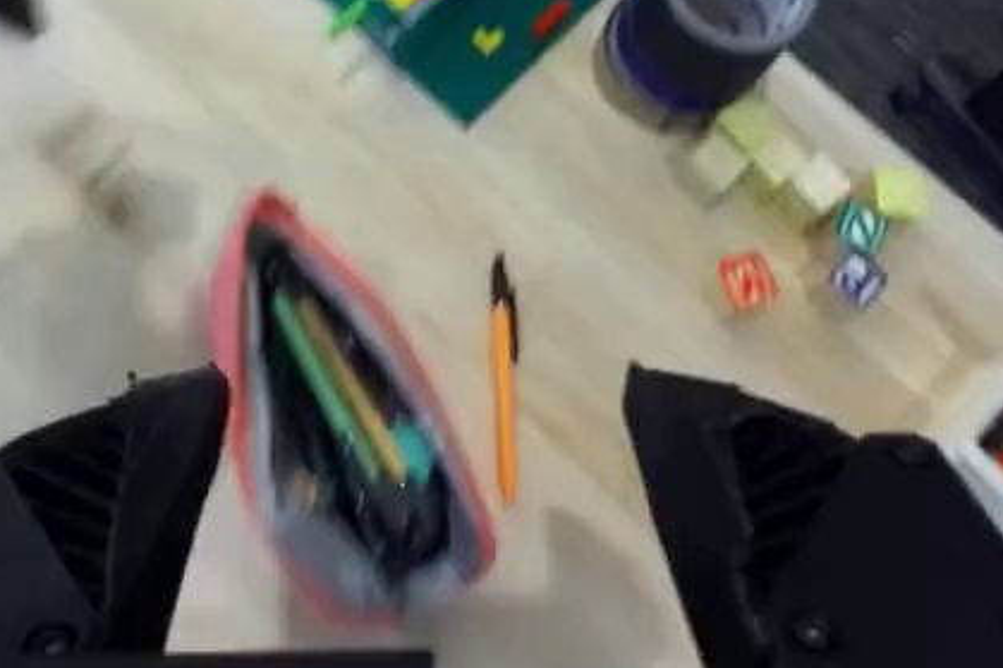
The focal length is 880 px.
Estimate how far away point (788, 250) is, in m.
0.563
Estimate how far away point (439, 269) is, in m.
0.540
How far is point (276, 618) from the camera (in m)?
0.480
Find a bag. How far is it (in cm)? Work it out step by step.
Position in the image: (341, 460)
Opposite edges: (234, 233), (423, 612)
Span in the image = √((423 - 234)² + (612 - 233)²) = 424 px
True span ≈ 22.4 cm
Distance = focal length · true span / span in the image = 880 · 22.4 / 424 = 46.5 cm
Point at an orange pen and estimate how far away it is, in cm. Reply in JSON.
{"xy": [503, 379], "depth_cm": 51.6}
